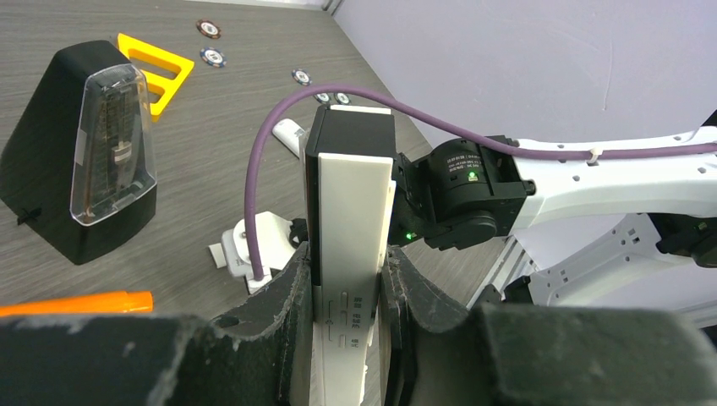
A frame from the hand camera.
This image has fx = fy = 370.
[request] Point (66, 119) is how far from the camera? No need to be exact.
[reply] 0.25 m
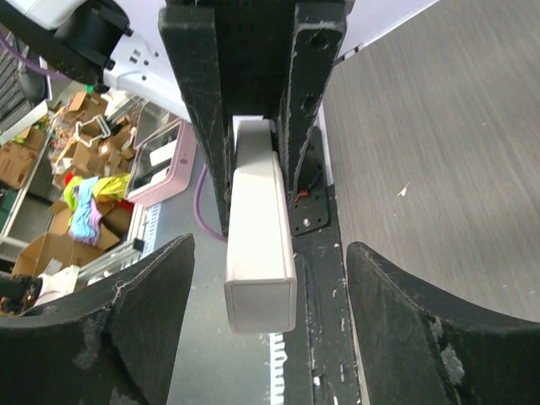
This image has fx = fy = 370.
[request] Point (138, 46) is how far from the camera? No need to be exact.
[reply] 0.43 m
